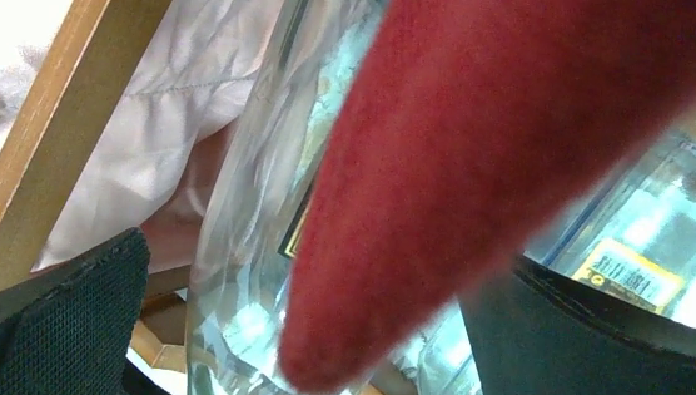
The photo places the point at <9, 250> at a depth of sixteen centimetres.
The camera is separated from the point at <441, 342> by thirty-five centimetres.
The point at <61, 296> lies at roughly nine centimetres from the camera.
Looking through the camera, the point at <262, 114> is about seventeen centimetres away.
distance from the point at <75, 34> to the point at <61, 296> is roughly eight centimetres
